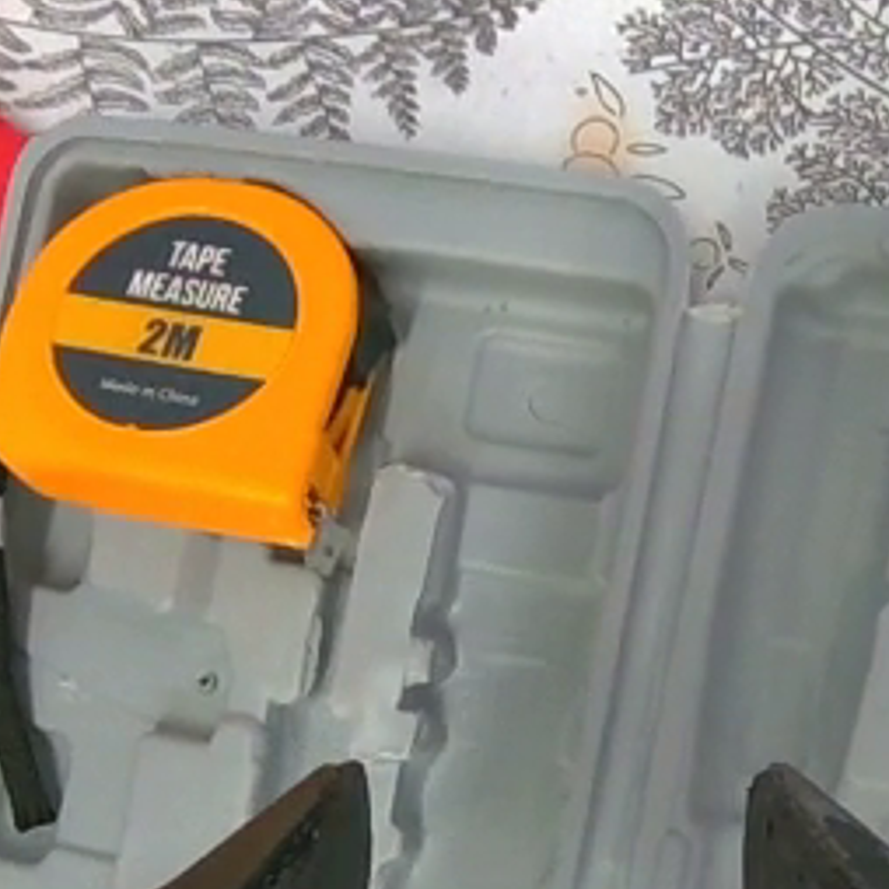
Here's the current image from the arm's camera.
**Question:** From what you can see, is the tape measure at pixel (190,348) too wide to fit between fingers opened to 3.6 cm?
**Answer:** Yes

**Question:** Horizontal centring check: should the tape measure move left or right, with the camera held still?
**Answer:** Right

